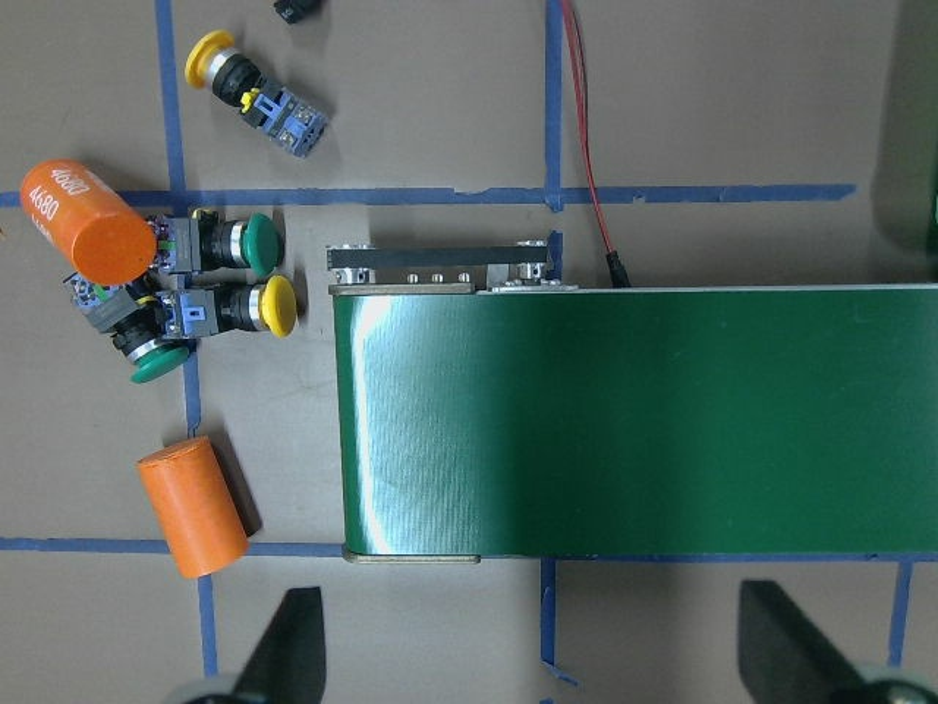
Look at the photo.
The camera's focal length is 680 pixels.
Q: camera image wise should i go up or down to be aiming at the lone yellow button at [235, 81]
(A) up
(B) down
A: A
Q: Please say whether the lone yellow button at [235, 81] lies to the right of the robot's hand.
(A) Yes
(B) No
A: B
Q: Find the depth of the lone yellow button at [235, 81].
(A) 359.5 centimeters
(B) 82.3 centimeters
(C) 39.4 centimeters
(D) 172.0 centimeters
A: C
